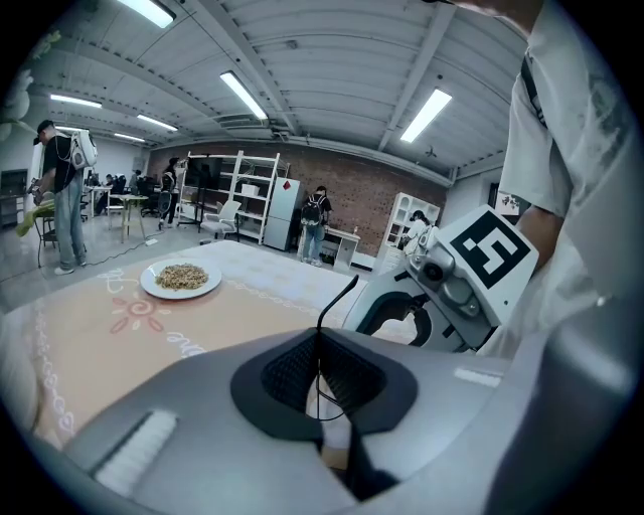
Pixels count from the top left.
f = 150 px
distance from camera to the point at (251, 187)	3.04 m
the point at (187, 227) to the point at (365, 240) straight line	4.32 m
measured depth of the point at (275, 219)	3.11 m
the point at (302, 228) ↔ the point at (296, 210) distance	0.44 m
spatial distance the point at (353, 170) to the point at (251, 187)	2.37 m
estimated depth of the point at (353, 170)	3.23 m
